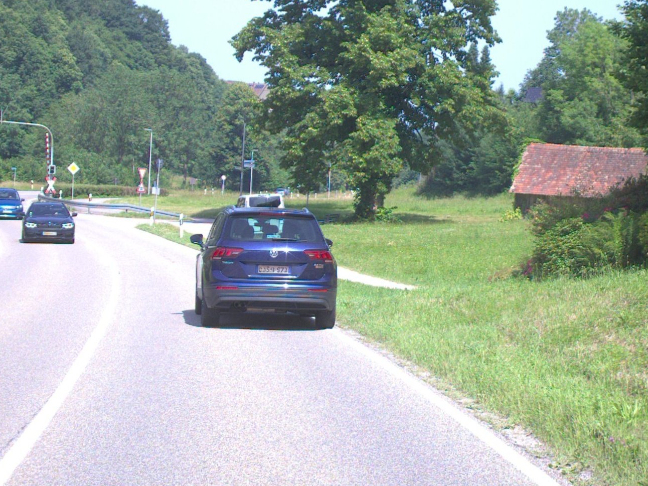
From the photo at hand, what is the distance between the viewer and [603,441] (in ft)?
36.9

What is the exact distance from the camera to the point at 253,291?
2179cm

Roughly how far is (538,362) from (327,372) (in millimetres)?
2411

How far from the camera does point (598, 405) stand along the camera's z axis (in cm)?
1241

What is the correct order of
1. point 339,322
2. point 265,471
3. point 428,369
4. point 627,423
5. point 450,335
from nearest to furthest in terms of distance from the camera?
point 265,471, point 627,423, point 428,369, point 450,335, point 339,322

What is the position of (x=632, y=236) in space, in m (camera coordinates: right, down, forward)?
(5.28, -0.10, 29.41)

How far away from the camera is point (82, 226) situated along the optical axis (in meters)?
63.2

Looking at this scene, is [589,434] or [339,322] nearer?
[589,434]

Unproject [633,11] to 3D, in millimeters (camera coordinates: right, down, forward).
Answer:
(5413, -4030, 29997)

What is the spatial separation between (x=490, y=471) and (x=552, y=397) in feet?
9.67

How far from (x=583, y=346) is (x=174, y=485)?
24.0 feet

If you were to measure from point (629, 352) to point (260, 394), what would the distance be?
3213 mm

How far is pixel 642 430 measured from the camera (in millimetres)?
11331

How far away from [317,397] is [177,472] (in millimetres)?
4300

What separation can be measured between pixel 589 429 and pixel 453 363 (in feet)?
17.7

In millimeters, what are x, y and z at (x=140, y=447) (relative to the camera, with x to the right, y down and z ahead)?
(-1213, 1345, 11377)

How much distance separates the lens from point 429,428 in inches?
496

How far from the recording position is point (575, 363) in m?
15.3

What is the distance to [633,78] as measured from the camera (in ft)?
102

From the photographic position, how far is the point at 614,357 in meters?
14.9

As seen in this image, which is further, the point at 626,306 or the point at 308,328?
the point at 308,328

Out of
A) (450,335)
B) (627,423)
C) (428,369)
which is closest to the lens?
(627,423)

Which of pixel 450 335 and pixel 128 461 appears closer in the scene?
pixel 128 461
